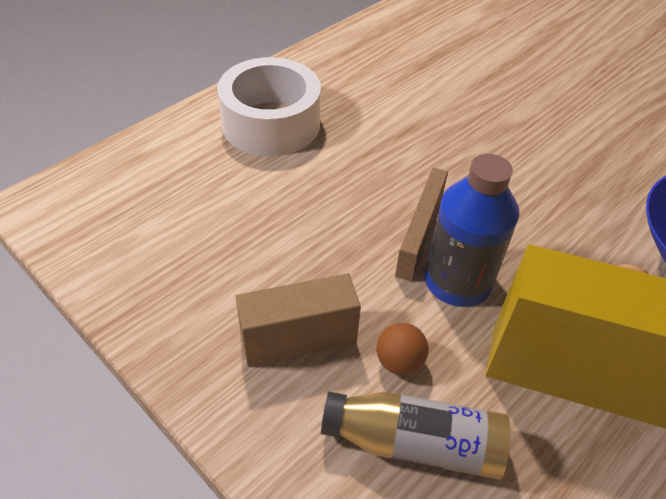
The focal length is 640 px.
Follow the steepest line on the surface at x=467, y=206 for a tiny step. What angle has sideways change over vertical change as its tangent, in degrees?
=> 33
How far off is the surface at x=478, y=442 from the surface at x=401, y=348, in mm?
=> 86
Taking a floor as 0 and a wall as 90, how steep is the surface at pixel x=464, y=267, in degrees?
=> 90
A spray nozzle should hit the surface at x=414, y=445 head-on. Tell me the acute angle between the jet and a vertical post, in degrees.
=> 54
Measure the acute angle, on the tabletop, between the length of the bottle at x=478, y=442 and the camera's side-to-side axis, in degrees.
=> 11
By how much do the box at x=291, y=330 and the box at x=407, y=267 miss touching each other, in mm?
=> 57
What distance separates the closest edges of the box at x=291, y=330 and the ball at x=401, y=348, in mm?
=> 17
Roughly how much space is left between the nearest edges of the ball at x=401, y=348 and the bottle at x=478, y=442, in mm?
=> 23
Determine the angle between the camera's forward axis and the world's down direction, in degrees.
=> 40
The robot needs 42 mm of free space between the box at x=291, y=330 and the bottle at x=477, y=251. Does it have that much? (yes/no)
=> Yes
